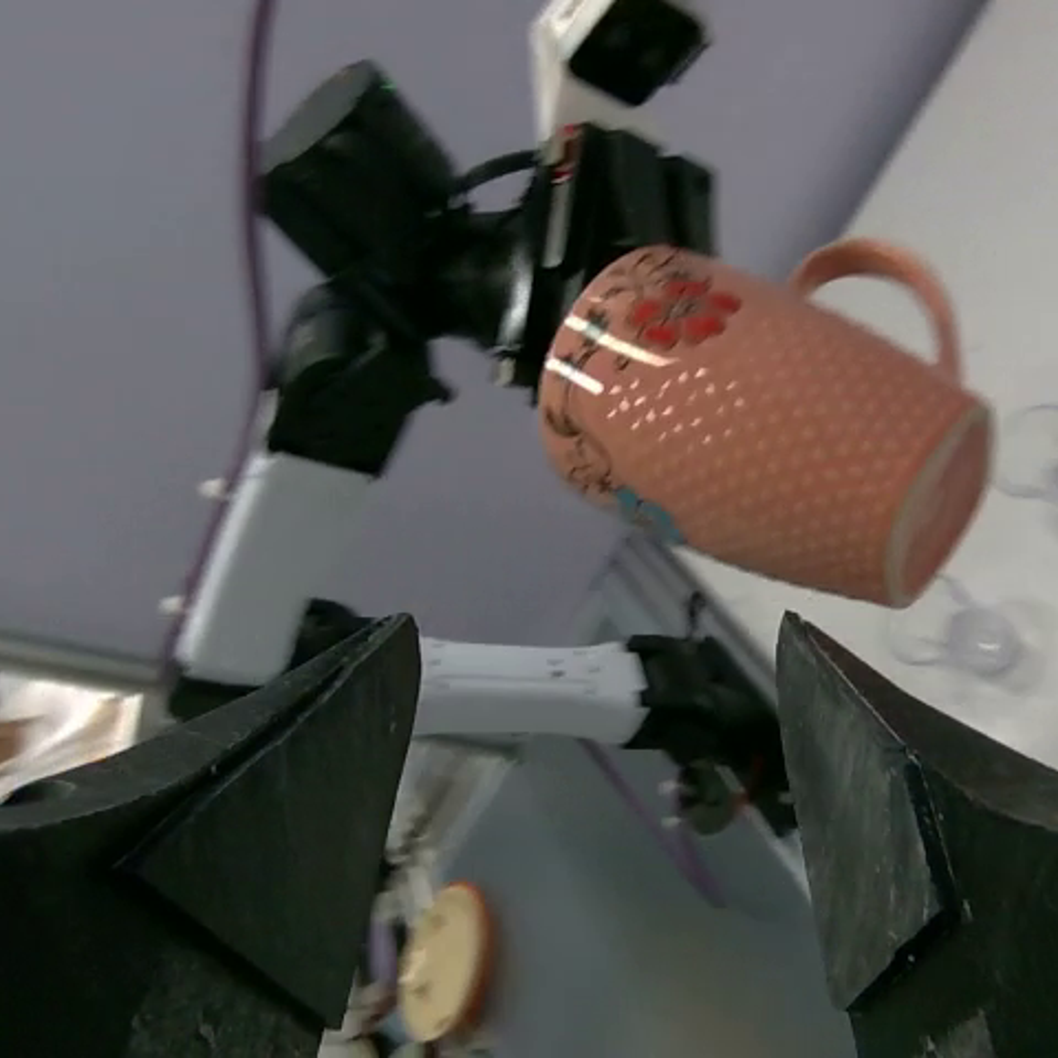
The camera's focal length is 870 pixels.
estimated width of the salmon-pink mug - 0.118 m.
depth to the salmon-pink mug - 0.213 m.
